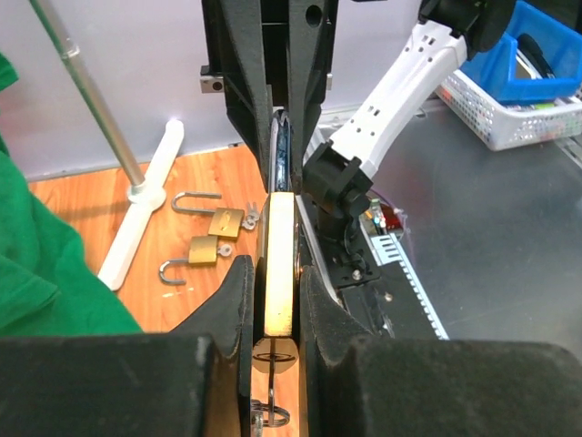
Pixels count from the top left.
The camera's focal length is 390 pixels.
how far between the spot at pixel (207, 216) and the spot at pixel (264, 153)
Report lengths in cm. 46.7 cm
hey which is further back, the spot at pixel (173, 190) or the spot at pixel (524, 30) the spot at pixel (524, 30)
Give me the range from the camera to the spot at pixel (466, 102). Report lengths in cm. 72.9 cm
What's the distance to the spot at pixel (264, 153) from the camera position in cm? 18.1 cm
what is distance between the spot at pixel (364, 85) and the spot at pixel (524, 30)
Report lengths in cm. 34.5 cm
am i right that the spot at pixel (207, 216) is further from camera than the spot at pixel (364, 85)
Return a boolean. false
